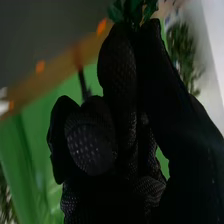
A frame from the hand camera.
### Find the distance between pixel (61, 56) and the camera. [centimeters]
27.3 centimeters

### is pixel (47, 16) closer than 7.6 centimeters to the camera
no

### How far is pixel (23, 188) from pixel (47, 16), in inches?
54.4 inches

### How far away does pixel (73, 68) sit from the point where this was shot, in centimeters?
36.1 centimeters

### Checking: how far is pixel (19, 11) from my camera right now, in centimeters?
15.1 centimeters

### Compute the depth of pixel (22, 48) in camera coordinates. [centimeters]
19.7 centimeters

